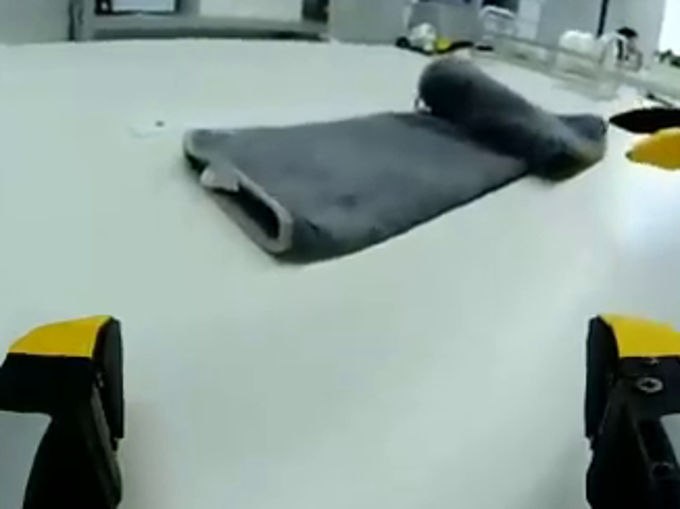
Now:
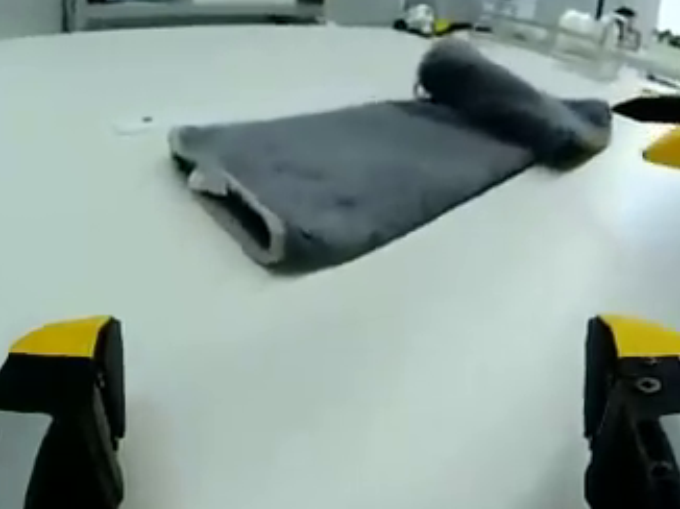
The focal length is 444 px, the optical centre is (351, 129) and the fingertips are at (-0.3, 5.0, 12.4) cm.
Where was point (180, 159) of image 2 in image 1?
[192, 158]
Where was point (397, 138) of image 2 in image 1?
[398, 147]
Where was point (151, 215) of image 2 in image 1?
[160, 212]
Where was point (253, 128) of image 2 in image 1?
[262, 133]
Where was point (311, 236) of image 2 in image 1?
[318, 228]
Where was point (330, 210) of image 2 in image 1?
[335, 206]
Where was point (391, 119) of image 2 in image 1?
[392, 130]
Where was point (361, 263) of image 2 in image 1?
[364, 257]
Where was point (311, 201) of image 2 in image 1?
[318, 196]
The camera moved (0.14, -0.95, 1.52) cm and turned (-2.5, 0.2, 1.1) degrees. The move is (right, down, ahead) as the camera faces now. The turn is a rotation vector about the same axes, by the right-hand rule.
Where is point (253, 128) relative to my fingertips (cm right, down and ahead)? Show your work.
Match in image 1: (262, 133)
Lens distortion: too large to triangulate
Depth by eye ≈ 31.1 cm
Right of the camera = (x − centre x) × depth ÷ focal length = (253 − 351) × 31.1 ÷ 444 = -6.9 cm
Down from the camera = (y − centre y) × depth ÷ focal length = (128 − 129) × 31.1 ÷ 444 = -0.1 cm
From the fingertips = (right, down, depth) − fingertips = (-6.9, -0.1, 31.1) − (-0.3, 5.0, 12.4) = (-6.6, -5.1, 18.7) cm
Is that point where the fingertips would close? no
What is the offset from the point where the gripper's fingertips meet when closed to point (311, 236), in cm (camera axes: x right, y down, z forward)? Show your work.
Match in image 1: (318, 228)
Lens distortion: small
With the camera's turn undone = (318, 228) rotated by (2.5, -0.2, -1.1) degrees = (318, 208)
Parallax in y = 208 − 236 = -28 px
Pixels from centre = 208 − 129 = 79 px
Depth = (focal length × move down − pixels from centre × move ahead) ÷ parallax = (444 × (-0.95) − 79 × 1.52) ÷ (-28) = (-421.8 − 120.08) ÷ (-28) = -541.88 ÷ (-28) = 19.4 cm
Right of the camera = (x − centre x) × depth ÷ focal length = (311 − 351) × 19.4 ÷ 444 = -1.7 cm
Down from the camera = (y − centre y) × depth ÷ focal length = (236 − 129) × 19.4 ÷ 444 = 4.7 cm
From the fingertips = (right, down, depth) − fingertips = (-1.7, 4.7, 19.4) − (-0.3, 5.0, 12.4) = (-1.4, -0.3, 7.0) cm
Is that point where the fingertips would close? no
